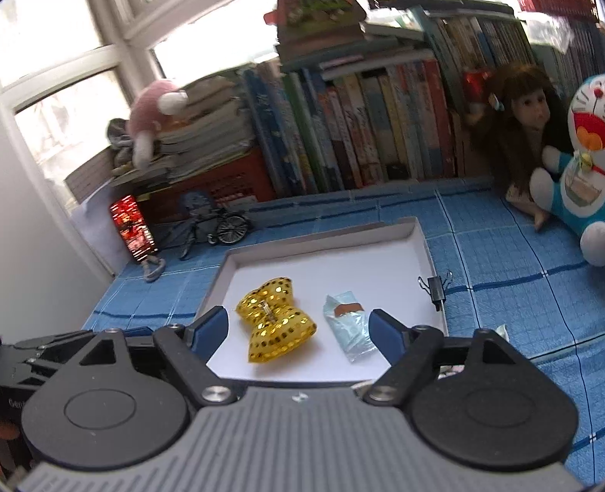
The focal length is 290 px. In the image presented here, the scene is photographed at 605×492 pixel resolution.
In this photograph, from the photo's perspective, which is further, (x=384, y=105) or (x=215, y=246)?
(x=215, y=246)

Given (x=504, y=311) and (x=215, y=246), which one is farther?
(x=215, y=246)

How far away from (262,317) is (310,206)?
0.28 metres

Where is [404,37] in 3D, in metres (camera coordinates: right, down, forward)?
(0.174, -0.353, 0.368)

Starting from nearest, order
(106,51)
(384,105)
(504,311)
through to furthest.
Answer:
1. (504,311)
2. (384,105)
3. (106,51)

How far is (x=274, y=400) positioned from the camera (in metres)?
0.06

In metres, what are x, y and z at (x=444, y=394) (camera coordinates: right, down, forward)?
(0.032, 0.033, 0.052)

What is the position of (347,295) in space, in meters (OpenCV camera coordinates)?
(0.054, 0.059, 0.340)

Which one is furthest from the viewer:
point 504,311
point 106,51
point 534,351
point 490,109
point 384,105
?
point 106,51

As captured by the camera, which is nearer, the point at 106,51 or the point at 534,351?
the point at 534,351

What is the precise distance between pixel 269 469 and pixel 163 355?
0.170 ft

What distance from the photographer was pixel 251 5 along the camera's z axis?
0.51 meters

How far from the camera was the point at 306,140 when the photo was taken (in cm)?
52.5

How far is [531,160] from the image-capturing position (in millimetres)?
322

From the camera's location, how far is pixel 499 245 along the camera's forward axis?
32.5cm

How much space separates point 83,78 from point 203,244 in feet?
1.94

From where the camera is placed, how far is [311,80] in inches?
17.83

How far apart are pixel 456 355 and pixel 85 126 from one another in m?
0.84

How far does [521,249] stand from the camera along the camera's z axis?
1.002 feet

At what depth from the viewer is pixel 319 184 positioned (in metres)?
0.58

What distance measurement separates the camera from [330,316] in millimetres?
326

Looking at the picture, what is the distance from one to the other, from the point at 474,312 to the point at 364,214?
26.9cm

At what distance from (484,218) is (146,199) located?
0.68m
